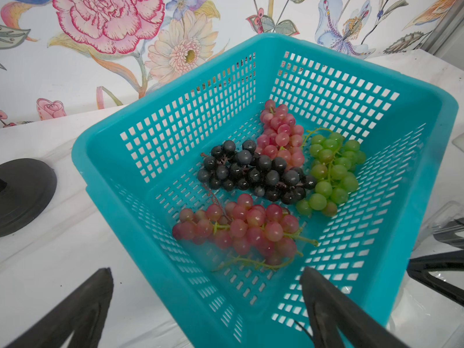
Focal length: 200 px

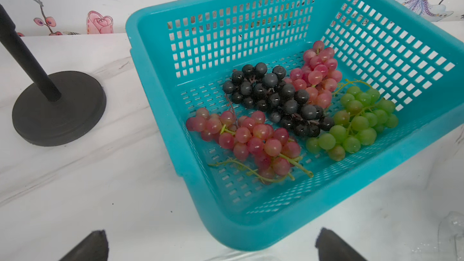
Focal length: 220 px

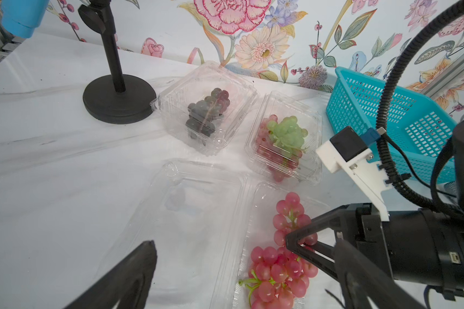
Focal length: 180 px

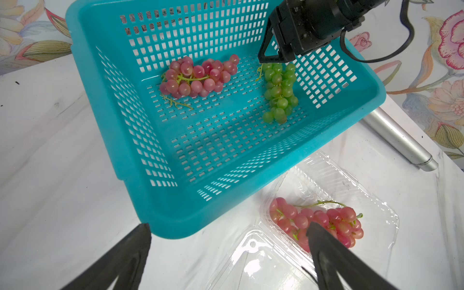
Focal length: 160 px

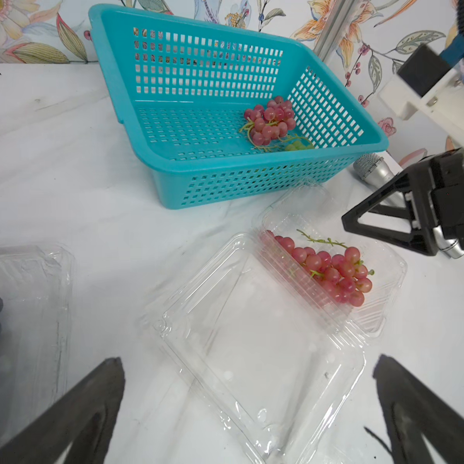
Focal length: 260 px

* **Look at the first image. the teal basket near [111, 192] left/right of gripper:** Left.
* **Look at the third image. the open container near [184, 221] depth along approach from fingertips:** 12.0 centimeters.
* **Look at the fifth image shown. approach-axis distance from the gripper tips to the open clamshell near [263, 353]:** 11.9 centimeters.
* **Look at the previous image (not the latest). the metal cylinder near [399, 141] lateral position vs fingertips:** Right by 34.0 centimeters.
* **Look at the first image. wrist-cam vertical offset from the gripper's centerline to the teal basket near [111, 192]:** Up by 0.2 centimeters.
